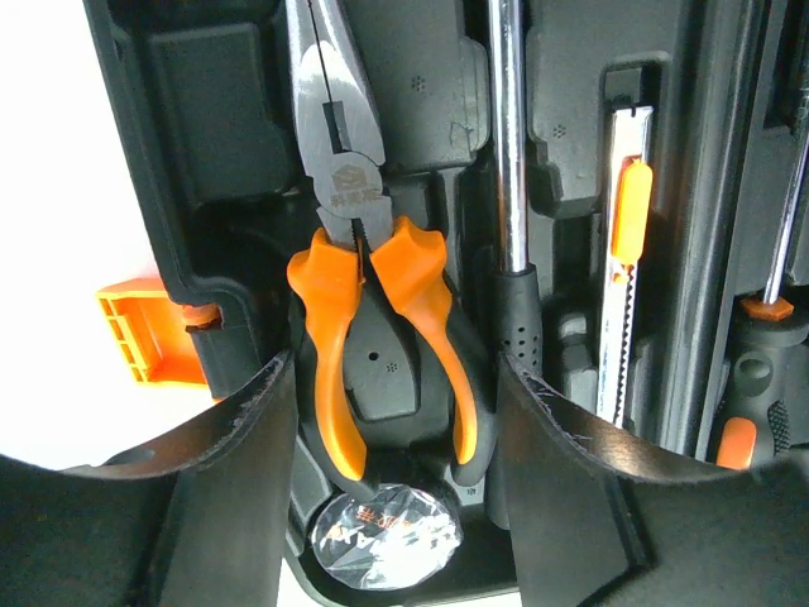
How far away does the pliers sit from the point where this was shot? -> Roughly 13.2 centimeters
What distance is the shiny disc from the robot's fingertips? -> Roughly 7.5 centimeters
How far left or right should I steer the arm to line up with the pliers? -> Left by 1.9 centimeters
